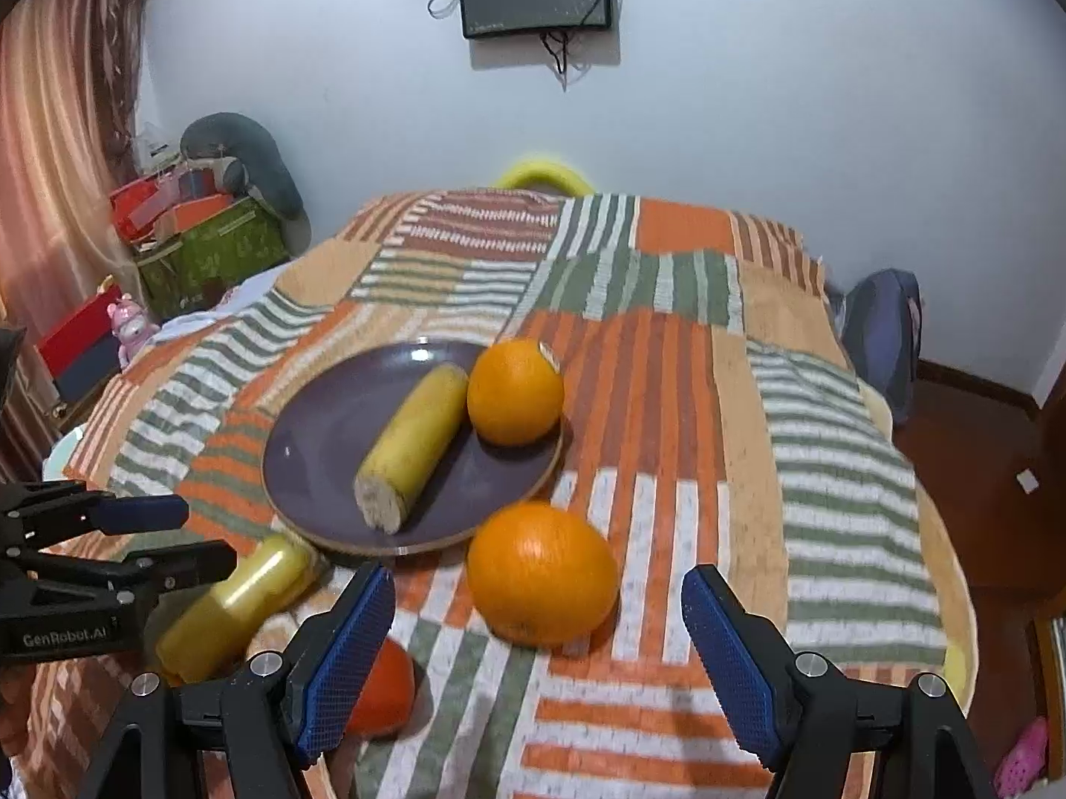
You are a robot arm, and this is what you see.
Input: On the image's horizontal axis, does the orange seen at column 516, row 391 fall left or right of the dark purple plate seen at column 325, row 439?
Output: right
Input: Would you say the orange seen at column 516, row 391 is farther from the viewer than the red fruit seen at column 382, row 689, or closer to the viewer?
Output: farther
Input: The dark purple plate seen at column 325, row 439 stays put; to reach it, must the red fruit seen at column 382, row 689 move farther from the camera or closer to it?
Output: farther
